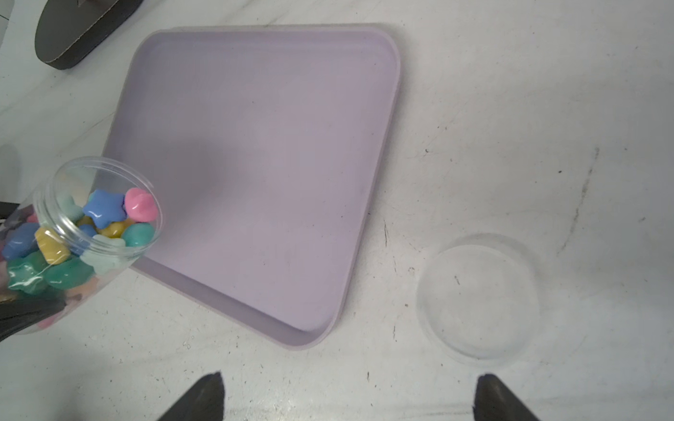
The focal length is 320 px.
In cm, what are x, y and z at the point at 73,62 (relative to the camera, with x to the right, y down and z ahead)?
(-34.6, -18.2, 43.5)

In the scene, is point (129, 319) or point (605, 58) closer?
point (605, 58)

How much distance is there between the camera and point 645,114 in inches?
6.60

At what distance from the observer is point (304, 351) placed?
9.10 inches

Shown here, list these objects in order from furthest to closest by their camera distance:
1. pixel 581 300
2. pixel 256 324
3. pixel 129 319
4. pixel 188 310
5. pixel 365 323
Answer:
1. pixel 129 319
2. pixel 188 310
3. pixel 256 324
4. pixel 365 323
5. pixel 581 300

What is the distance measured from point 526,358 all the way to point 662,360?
0.059 m

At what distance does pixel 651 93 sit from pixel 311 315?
0.237 meters

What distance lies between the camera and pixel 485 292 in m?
0.187

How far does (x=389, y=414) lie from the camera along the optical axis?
0.654 feet

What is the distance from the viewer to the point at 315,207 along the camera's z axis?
0.243m

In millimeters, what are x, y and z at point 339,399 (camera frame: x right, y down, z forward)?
(2, 117, 214)

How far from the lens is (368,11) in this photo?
0.838 ft

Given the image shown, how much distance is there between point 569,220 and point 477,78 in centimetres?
10.1

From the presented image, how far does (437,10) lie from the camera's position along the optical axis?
230 millimetres

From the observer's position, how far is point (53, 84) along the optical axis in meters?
0.459

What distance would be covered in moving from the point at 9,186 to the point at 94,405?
1.107ft

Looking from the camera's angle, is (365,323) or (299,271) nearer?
(365,323)

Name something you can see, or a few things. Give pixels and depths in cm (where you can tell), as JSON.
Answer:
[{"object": "tray", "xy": [258, 159], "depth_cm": 27.3}, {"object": "clear lid", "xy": [478, 297]}, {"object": "candies", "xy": [106, 219], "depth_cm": 19.7}]
